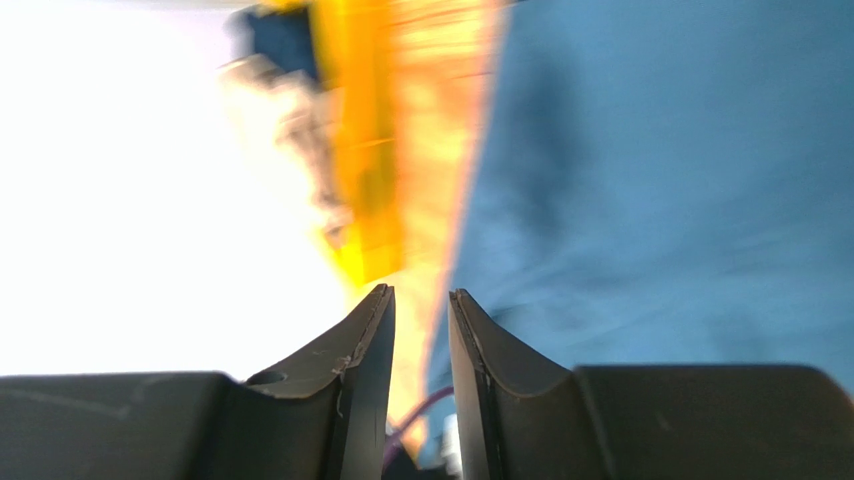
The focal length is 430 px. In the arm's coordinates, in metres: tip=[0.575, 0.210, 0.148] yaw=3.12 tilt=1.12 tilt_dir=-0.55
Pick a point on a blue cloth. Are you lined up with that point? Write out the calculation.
Blue cloth: pixel (656, 249)
Going straight down, the gripper lands at: (664, 217)
Gap right in the picture ≈ -0.001 m
Gap up in the picture ≈ -0.018 m
Picture right, in the arm's axes = (cos(yaw), sin(yaw)) = (cos(3.12), sin(3.12)) = (-1.000, 0.022)
Picture up, in the arm's axes = (-sin(yaw), cos(yaw)) = (-0.022, -1.000)
Move = gap right · picture right + gap up · picture up = -0.001 · (-1.000, 0.022) + (-0.018) · (-0.022, -1.000) = (0.001, 0.018) m
Target = tip + move = (0.575, 0.210) + (0.001, 0.018) = (0.576, 0.228) m
Distance to move = √(0.001² + 0.018²) = 0.018 m
Lined up (within 0.02 m)? 0.018 < 0.02, so yes
